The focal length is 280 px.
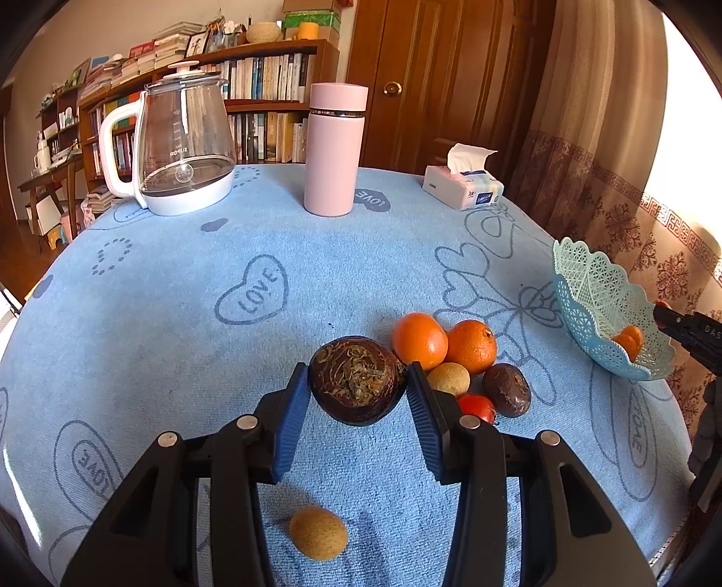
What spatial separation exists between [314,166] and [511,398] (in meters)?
0.298

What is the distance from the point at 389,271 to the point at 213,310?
0.160m

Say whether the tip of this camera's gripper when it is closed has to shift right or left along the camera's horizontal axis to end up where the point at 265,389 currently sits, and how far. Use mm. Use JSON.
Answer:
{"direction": "left", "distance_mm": 57}

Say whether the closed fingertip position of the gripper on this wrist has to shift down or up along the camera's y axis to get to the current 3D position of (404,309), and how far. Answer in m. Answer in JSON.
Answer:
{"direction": "up", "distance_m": 0.025}

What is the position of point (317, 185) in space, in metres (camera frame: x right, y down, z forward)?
(-0.049, -0.133, 0.308)

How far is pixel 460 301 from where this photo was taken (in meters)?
0.244

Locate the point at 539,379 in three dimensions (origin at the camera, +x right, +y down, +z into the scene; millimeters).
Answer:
(149, 67, 187)

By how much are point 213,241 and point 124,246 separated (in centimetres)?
11.6

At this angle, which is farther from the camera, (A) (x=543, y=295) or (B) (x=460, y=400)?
(A) (x=543, y=295)

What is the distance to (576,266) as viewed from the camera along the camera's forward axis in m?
0.285

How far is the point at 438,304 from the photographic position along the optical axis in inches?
9.38

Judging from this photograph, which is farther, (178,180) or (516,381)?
(178,180)

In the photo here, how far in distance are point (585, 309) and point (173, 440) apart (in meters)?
0.270

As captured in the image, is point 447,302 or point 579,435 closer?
point 579,435

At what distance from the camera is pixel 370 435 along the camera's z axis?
14.6 centimetres

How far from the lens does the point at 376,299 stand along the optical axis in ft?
0.760

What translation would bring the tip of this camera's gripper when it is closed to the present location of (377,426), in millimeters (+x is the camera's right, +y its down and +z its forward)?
(11, 41, 20)

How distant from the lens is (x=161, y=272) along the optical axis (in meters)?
0.211

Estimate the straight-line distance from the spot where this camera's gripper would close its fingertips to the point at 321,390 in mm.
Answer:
26

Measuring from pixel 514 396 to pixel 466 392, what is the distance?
0.107ft

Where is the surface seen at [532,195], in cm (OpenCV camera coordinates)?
(63.8, -37.5, 82.6)

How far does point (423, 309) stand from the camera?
230mm

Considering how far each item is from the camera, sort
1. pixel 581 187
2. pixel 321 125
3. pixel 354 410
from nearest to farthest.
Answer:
pixel 354 410 < pixel 321 125 < pixel 581 187

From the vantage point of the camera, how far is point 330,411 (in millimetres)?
110

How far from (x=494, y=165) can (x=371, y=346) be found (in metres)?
1.295

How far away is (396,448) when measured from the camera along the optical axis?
14.1 cm

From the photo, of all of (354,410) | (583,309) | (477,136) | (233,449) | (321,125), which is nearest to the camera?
(233,449)
